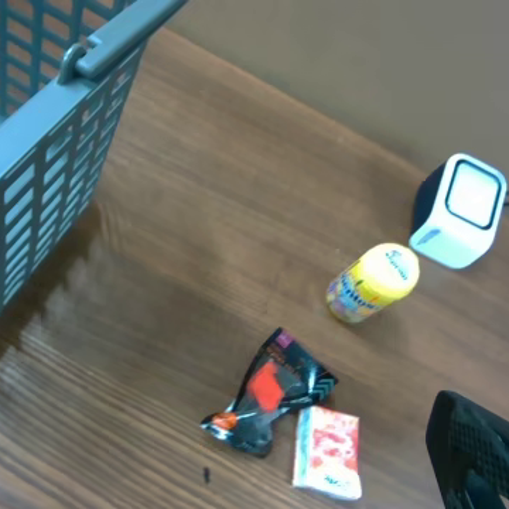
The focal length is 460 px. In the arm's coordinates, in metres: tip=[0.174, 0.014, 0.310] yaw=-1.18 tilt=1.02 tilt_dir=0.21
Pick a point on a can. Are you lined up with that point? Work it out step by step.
Can: at (376, 282)
Spot straight below the gripper: (78, 496)
Error right in the image ≈ 0.256 m
Error up in the image ≈ 0.193 m
Image right, in the arm's axes = (cos(yaw), sin(yaw)) = (cos(-1.18), sin(-1.18)) = (0.381, -0.925)
Image up, in the arm's axes = (-sin(yaw), cos(yaw)) = (0.925, 0.381)
Move = error right × image right + error up × image up = 0.256 × (0.381, -0.925) + 0.193 × (0.925, 0.381) = (0.276, -0.163) m
Target = tip + move = (0.174, 0.014) + (0.276, -0.163) = (0.450, -0.149) m
Length of the move = √(0.276² + (-0.163)²) = 0.321 m
Lined up (within 0.02 m)? 0.321 ≥ 0.02, so no
